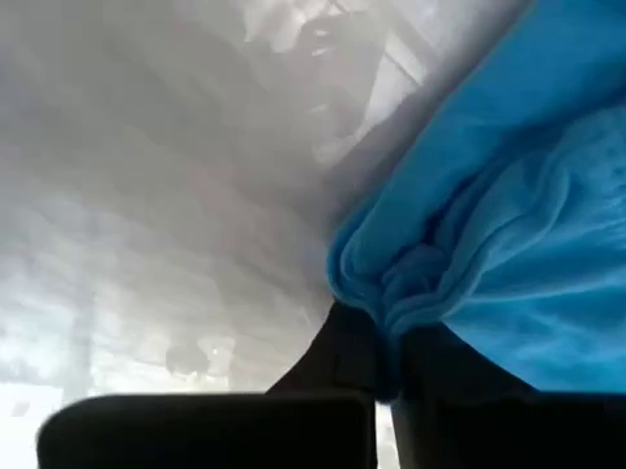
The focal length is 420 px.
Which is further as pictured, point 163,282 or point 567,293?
point 567,293

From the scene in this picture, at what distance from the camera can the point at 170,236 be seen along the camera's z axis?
0.084m

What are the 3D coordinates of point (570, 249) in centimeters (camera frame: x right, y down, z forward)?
(7.3, 0.4, 11.6)

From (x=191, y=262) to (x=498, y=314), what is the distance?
88mm

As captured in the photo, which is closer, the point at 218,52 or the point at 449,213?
the point at 218,52

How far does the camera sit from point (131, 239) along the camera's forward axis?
0.267 ft

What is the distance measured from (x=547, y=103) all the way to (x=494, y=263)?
4.2cm

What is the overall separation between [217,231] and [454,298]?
0.059 meters

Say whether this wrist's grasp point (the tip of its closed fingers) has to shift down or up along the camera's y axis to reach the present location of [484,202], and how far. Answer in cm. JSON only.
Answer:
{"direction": "up", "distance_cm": 2.7}

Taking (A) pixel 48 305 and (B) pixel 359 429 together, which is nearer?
(B) pixel 359 429

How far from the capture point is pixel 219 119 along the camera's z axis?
7.6cm

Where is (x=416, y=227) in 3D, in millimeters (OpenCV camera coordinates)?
(26, -2, 103)

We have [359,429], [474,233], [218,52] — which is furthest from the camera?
[474,233]

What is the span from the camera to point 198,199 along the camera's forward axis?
0.082 metres

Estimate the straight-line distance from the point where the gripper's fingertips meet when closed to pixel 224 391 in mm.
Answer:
45

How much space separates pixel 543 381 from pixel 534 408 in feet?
0.418

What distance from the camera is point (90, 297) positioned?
0.084 metres

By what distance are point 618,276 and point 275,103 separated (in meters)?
0.115

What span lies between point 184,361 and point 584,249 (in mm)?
112

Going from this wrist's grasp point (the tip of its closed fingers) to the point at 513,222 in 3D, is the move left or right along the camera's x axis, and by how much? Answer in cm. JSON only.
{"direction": "right", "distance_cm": 3.5}

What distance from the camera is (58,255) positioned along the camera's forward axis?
0.078 m

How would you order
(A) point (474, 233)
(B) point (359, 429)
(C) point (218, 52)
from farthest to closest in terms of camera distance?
1. (A) point (474, 233)
2. (C) point (218, 52)
3. (B) point (359, 429)

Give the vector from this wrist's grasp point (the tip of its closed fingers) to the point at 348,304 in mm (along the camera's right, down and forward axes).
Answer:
(-8, -4, -15)

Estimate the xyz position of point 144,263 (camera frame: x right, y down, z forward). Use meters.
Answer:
(-0.033, 0.006, 0.085)

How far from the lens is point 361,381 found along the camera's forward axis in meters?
0.062

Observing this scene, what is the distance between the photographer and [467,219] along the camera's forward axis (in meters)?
0.104

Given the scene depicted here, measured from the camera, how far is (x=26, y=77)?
0.209 ft
